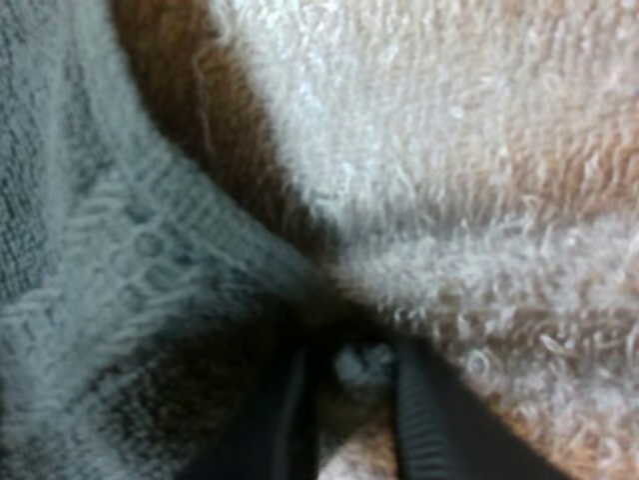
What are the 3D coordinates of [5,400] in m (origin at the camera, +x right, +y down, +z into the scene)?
(-0.071, 0.033, 0.135)

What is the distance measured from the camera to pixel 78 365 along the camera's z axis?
134 millimetres

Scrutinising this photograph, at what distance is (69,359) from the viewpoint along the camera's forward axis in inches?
5.29

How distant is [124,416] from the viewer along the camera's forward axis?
5.25 inches

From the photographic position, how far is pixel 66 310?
0.436 ft

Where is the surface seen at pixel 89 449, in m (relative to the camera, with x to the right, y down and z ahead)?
(-0.052, 0.044, 0.135)

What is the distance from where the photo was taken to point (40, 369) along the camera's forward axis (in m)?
0.14

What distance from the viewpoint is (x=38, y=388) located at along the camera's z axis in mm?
136

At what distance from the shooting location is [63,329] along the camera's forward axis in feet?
0.44

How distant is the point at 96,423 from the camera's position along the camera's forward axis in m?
0.14

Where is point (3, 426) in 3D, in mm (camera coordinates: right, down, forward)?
(-72, 39, 136)

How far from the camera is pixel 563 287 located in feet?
0.39
